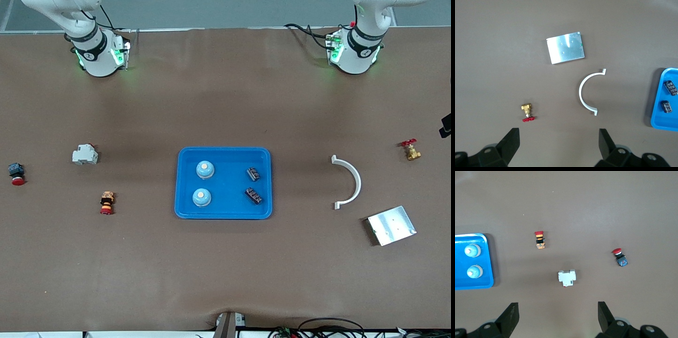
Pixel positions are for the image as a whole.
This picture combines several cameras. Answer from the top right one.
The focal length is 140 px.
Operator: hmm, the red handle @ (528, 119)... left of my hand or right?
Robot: left
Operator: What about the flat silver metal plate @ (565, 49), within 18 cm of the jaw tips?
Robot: no
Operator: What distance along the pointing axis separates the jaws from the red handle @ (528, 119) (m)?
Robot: That'd be 0.397 m.
